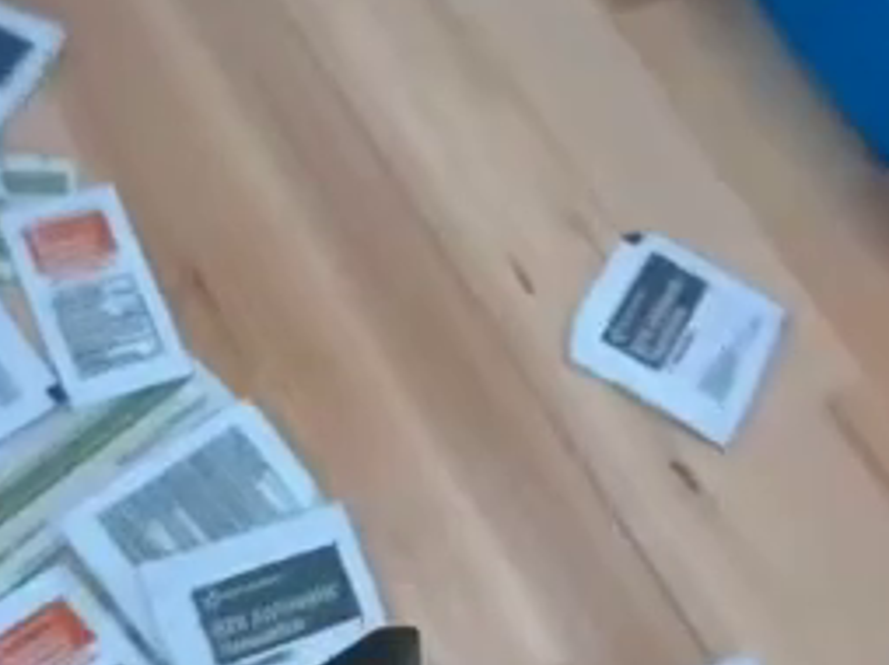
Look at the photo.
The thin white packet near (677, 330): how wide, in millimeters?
The thin white packet near (677, 330) is approximately 57 mm in width.
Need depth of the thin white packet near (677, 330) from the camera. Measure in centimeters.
The distance between the lens and the thin white packet near (677, 330) is 33.7 cm.
